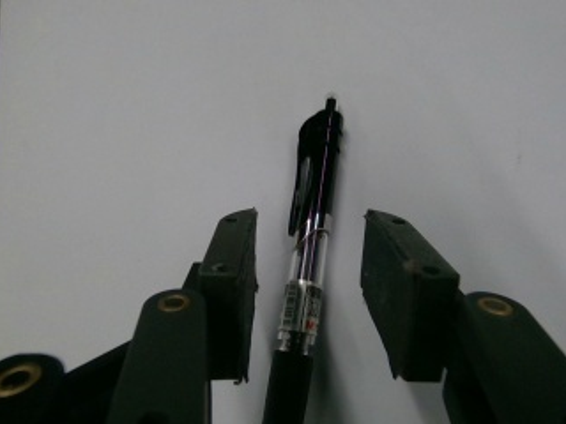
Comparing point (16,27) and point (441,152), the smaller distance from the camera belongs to point (441,152).
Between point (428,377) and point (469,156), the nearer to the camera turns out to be point (428,377).
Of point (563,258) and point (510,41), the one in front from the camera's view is point (563,258).
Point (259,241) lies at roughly 13.8 centimetres from the camera.
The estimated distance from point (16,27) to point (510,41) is 24.5 centimetres.
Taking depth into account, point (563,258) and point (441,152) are 5.3 centimetres apart.
